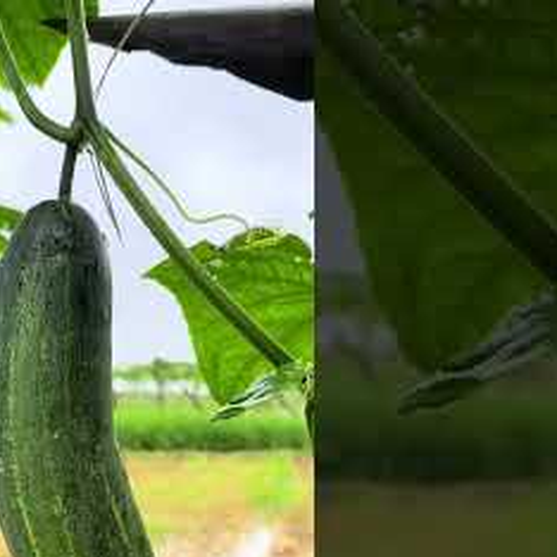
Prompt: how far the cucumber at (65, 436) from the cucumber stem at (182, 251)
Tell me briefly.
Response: Roughly 9.5 centimeters in a straight line.

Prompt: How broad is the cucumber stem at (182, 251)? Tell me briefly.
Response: Roughly 0.7 centimeters.

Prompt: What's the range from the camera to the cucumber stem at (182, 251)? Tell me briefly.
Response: That's 89.4 centimeters.

